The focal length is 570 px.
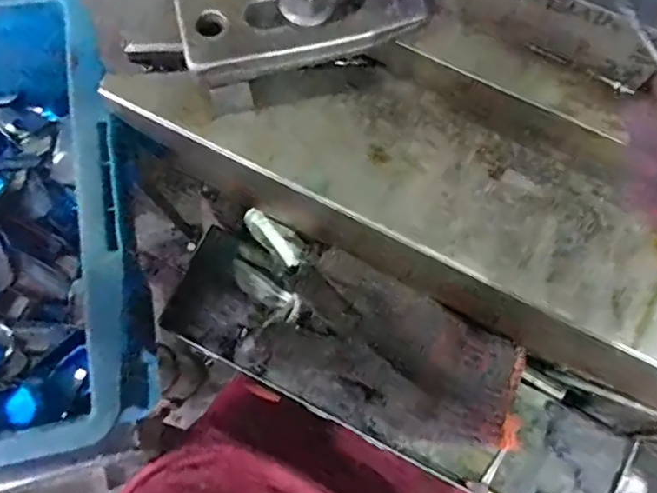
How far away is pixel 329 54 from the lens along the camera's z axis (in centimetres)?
35.4

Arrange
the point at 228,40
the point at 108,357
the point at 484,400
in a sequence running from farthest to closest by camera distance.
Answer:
the point at 484,400, the point at 108,357, the point at 228,40

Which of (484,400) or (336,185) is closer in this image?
(336,185)

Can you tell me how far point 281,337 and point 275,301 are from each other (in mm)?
32

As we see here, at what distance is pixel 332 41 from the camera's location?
348mm

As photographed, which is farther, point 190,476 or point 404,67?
point 190,476

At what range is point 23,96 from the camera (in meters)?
0.556

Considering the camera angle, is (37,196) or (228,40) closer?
(228,40)

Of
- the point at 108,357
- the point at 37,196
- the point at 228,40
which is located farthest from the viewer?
the point at 37,196

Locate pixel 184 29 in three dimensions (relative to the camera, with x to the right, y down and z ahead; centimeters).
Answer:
(-8.8, -13.3, 34.2)

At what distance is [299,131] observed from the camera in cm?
38.8

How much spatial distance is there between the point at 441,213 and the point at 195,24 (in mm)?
196

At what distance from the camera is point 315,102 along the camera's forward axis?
39.1 cm

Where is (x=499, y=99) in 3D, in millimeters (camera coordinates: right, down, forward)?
(117, -101, 385)

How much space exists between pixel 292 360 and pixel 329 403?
4.8cm

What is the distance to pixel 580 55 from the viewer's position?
14.03 inches

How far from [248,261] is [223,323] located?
2.27 inches

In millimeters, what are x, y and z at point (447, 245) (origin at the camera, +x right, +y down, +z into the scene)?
(76, -1, 365)

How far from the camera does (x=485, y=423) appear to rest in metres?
0.456

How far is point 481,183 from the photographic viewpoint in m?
0.379

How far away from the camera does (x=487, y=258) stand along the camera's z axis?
366mm

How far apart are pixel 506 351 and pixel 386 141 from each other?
20.1cm

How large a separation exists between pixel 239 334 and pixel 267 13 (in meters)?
0.267
